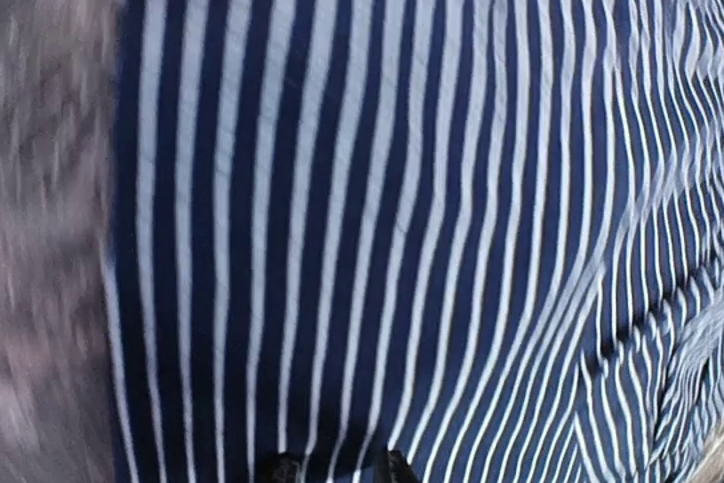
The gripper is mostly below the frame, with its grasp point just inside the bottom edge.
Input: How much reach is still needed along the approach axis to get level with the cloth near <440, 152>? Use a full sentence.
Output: Counting only the direction the gripper points, the cloth near <440, 152> is ahead of the jaw tips by 0.025 metres.
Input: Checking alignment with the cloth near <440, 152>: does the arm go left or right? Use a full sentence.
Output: Horizontally, the cloth near <440, 152> is offset from the gripper to the right.
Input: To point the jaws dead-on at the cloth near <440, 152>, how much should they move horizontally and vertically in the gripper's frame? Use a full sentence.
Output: The sideways and vertical offset from the gripper's axis to the cloth near <440, 152> is 0.020 metres right and 0.065 metres up.
